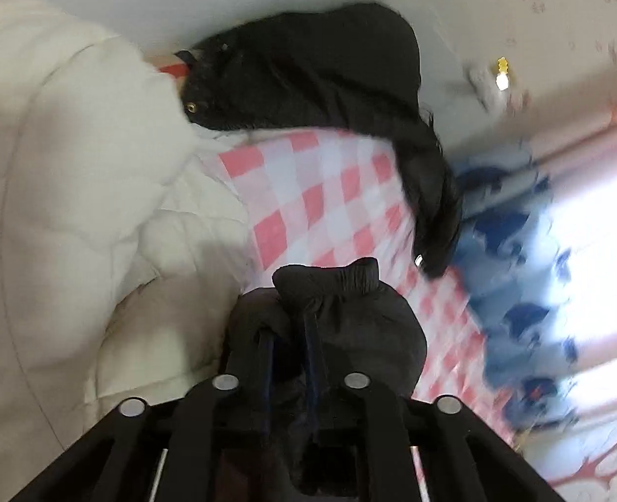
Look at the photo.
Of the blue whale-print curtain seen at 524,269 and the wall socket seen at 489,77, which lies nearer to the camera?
wall socket
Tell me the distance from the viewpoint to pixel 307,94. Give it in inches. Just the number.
16.3
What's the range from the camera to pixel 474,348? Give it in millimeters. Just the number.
931
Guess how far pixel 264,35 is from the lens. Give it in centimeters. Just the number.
37.0
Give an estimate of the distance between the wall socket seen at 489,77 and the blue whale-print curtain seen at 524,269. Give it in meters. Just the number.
0.658
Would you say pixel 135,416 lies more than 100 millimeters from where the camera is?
No.
